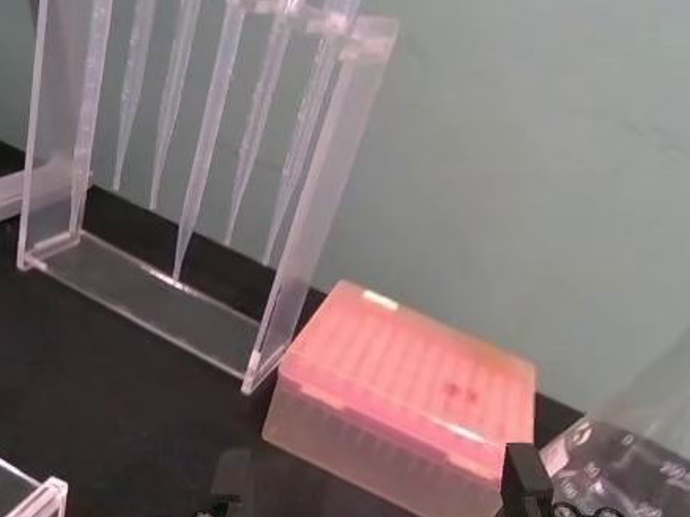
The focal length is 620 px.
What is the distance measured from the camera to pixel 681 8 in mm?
566

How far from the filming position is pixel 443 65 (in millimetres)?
645

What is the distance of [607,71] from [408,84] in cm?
19.5

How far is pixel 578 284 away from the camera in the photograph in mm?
704

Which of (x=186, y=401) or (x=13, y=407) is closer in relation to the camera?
(x=13, y=407)

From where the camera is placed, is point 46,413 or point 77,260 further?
point 77,260

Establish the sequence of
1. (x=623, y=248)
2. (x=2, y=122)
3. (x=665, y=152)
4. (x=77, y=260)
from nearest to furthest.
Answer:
1. (x=77, y=260)
2. (x=665, y=152)
3. (x=623, y=248)
4. (x=2, y=122)

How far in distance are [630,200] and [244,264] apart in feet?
1.415

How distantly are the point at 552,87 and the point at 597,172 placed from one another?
10.1cm

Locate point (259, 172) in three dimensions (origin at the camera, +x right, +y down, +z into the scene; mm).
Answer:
(-104, -104, 753)

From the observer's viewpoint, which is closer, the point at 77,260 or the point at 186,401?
the point at 186,401

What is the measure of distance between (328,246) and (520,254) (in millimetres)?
227

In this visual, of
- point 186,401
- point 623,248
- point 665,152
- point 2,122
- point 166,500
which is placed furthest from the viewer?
point 2,122

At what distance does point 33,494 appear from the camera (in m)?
0.155

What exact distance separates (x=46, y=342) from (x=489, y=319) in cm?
54.3

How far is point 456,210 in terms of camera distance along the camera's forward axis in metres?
0.703

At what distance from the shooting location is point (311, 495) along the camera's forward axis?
0.287 metres

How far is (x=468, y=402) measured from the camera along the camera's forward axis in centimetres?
29.5

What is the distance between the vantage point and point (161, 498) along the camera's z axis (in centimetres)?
26.3

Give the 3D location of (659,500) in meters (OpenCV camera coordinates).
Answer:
(0.136, 0.105, 0.268)

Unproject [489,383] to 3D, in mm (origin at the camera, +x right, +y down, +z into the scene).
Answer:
(73, 63, 314)

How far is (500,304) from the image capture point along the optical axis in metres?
0.739

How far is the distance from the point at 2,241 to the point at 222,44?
197mm
